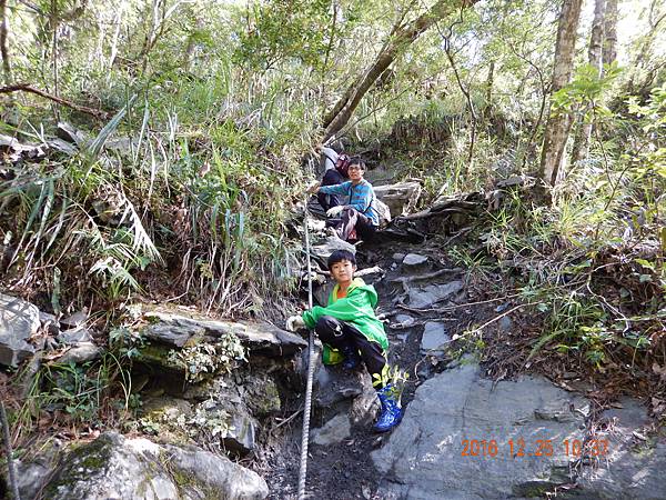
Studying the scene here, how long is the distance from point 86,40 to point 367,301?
509cm

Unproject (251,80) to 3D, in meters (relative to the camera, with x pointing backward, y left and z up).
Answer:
(-4.84, 0.99, 2.05)

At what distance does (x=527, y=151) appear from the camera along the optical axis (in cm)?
566

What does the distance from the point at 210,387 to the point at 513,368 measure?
2.13m

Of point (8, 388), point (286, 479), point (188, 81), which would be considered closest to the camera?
point (8, 388)

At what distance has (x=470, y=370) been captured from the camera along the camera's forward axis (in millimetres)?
3033

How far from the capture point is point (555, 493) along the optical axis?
7.10 feet

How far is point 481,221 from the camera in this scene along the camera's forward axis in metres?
4.63

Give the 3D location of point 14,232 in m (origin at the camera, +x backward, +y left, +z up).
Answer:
(-2.56, 2.04, 0.11)

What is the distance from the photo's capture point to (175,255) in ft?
10.3

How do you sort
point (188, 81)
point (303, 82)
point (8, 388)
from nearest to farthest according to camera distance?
point (8, 388) → point (188, 81) → point (303, 82)

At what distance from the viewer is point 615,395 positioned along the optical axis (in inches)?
98.4

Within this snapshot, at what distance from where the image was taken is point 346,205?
536cm

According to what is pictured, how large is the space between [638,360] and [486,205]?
2407 mm

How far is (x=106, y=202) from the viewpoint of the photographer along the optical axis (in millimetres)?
2846

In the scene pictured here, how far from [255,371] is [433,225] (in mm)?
3177

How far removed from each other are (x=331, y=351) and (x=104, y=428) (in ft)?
5.53

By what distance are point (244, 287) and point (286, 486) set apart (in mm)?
1513

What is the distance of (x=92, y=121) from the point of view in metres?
4.07

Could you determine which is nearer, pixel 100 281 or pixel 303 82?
pixel 100 281

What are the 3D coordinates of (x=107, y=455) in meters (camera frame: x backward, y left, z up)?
(-1.86, 1.05, -0.95)

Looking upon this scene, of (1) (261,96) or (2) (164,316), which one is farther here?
(1) (261,96)

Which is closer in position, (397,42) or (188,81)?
(188,81)
